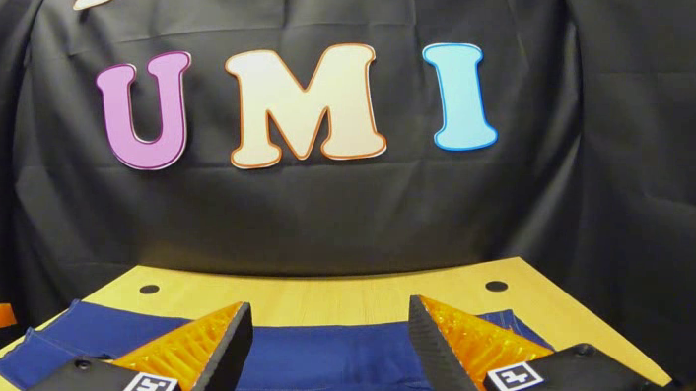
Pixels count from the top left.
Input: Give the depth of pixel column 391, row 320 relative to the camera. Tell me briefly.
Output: Pixel column 391, row 320 is at a depth of 55.4 cm.
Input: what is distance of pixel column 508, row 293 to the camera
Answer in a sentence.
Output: The distance from the camera to pixel column 508, row 293 is 57.9 cm.
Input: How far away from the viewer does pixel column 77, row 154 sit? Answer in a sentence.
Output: Relative to the camera, pixel column 77, row 154 sits at a depth of 57.9 cm.
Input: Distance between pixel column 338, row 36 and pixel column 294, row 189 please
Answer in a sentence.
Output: Pixel column 338, row 36 and pixel column 294, row 189 are 39.8 cm apart.
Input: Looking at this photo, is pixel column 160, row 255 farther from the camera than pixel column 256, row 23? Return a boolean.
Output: True
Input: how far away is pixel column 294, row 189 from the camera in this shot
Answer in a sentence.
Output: The photo places pixel column 294, row 189 at a depth of 67.0 cm.
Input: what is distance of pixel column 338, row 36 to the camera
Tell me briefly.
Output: The depth at pixel column 338, row 36 is 61.3 cm.
